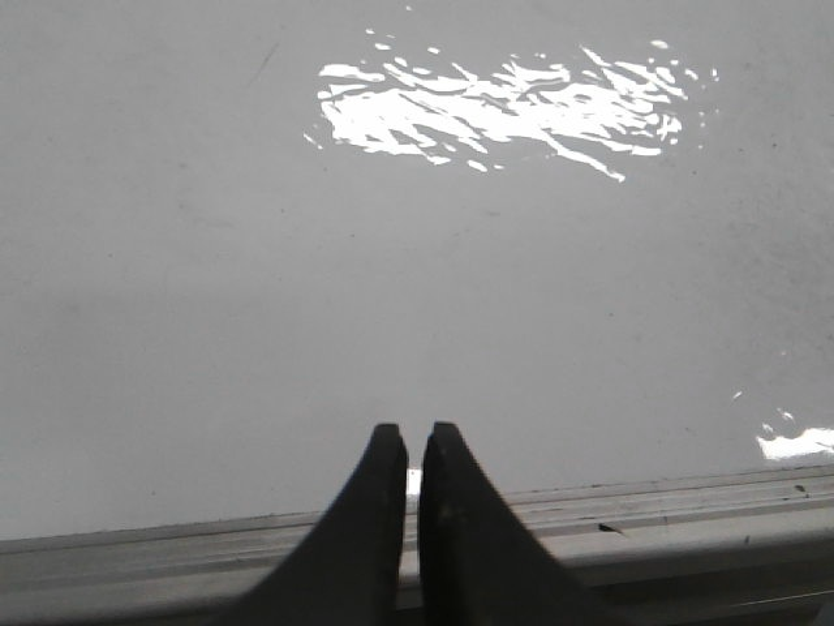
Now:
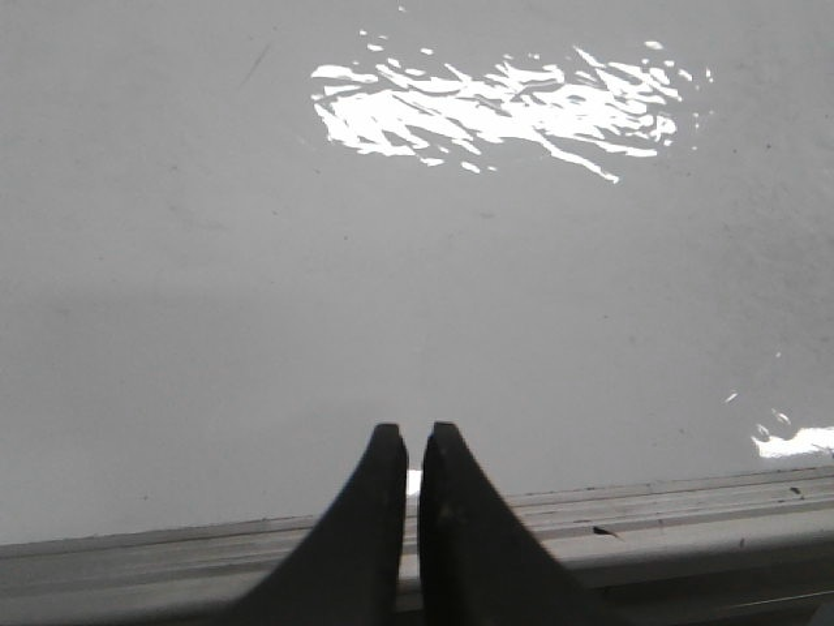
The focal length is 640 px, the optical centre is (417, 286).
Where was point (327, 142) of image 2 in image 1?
[334, 141]
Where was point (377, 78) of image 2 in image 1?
[384, 77]
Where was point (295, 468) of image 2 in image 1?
[302, 465]
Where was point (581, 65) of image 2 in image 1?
[588, 65]
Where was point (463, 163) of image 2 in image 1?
[469, 162]
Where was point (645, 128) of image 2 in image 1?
[651, 127]
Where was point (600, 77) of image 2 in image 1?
[606, 76]
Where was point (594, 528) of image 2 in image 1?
[599, 525]
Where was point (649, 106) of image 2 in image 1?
[655, 105]
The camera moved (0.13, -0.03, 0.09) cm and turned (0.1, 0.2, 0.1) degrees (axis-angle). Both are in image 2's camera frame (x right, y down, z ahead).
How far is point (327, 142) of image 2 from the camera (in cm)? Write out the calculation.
In image 1: (334, 141)
Lens distortion: small
With the camera's turn undone = (334, 141) rotated by (-0.1, -0.2, -0.1) degrees = (332, 142)
Shift in x = 332 - 327 = 5 px, too small to triangulate
Depth ≈ 18.4 cm
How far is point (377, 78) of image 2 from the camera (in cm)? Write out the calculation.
In image 1: (384, 77)
Lens distortion: small
With the camera's turn undone = (384, 77) rotated by (-0.1, -0.2, -0.1) degrees = (381, 78)
Shift in x = 381 - 377 = 4 px, too small to triangulate
Depth ≈ 19.0 cm
